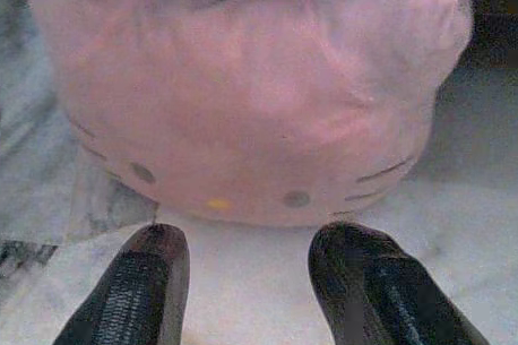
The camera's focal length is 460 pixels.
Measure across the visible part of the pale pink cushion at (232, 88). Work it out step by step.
Real size ≈ 38.0 cm
Endpoints: (55, 76), (433, 102)
Apparent size = √((433 - 55)² + (102 - 76)²) = 379 px
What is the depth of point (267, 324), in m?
0.636
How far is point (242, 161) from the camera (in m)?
0.473
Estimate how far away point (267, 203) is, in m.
0.544
